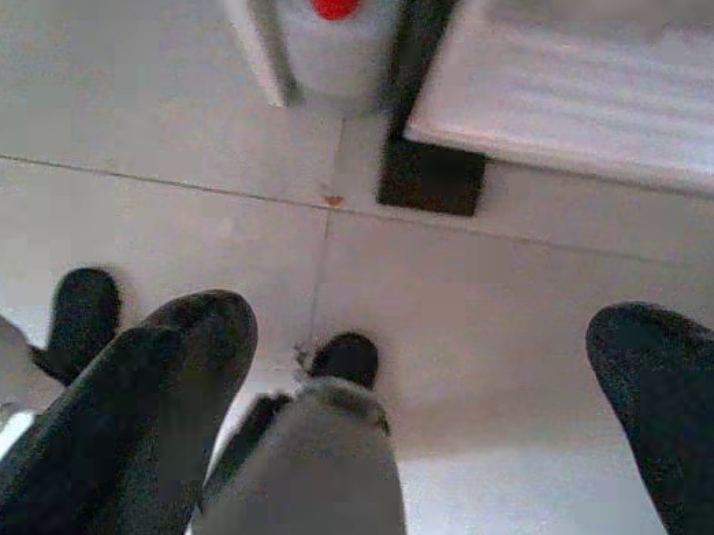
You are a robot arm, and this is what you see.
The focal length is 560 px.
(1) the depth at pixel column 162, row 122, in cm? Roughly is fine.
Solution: Estimated at 63 centimeters.
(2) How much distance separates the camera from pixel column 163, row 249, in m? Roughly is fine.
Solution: I'd estimate 0.63 meters.
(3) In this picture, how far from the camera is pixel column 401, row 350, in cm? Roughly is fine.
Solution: Its depth is about 62 centimeters.
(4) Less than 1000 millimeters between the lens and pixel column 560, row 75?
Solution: yep
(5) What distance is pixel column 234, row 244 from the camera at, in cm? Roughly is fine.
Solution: Around 63 centimeters.
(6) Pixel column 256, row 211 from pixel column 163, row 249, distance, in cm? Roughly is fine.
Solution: It's about 11 centimeters.
